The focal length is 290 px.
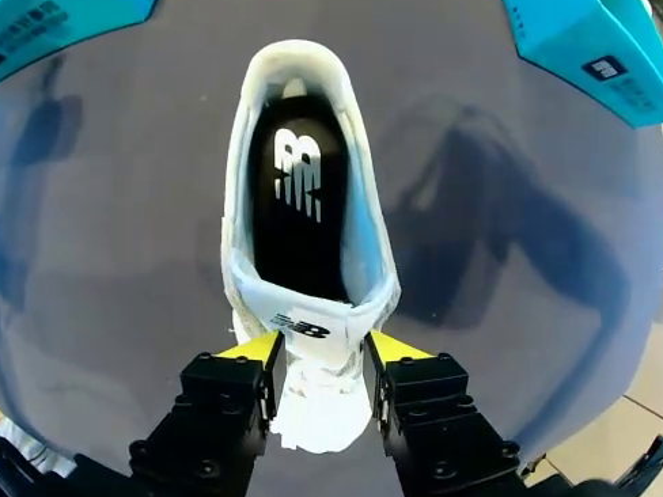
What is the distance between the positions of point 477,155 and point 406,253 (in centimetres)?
11.5

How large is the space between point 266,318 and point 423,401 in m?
0.070

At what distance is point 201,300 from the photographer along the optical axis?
0.724 ft

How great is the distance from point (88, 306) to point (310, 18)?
351mm

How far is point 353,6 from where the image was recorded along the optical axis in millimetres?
197

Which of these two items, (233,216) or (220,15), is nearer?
(233,216)

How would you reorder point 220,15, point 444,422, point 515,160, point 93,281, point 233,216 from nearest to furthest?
point 444,422
point 233,216
point 220,15
point 93,281
point 515,160

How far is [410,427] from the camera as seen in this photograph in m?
0.066

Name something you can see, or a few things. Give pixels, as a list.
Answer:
- dark insole (302, 186)

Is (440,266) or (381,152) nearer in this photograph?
(381,152)

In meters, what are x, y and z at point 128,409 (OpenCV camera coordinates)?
(-0.229, 0.191, 0.227)

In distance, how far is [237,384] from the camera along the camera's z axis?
0.261 feet

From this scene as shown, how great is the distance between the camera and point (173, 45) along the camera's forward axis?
18.2 cm

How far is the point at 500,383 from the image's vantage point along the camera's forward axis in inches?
10.90

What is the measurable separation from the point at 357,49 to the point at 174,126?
0.563 feet

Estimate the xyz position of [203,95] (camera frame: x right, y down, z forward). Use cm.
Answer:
(-10.7, -12.5, 19.6)

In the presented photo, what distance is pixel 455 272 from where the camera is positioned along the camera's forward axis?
0.245 metres

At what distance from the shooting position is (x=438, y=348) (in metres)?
0.255
